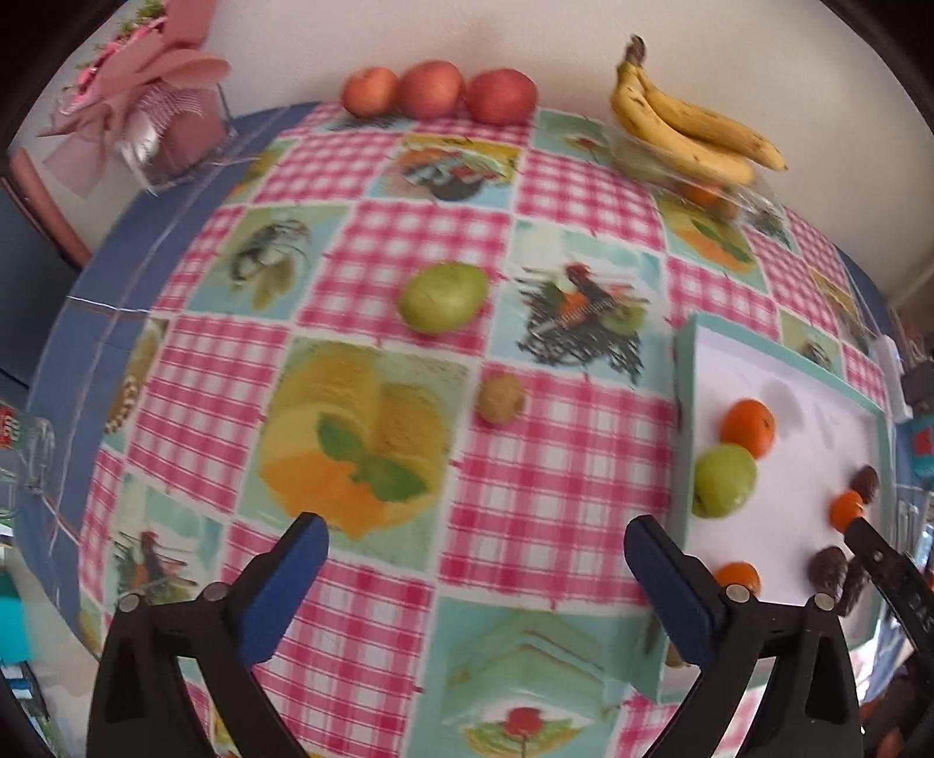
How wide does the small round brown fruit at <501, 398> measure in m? Maybe 0.024 m.
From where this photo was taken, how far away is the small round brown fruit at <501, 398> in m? The camera is 0.174 m from the small round brown fruit at <501, 398>.
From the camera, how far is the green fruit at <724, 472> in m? It's about 0.149 m away.
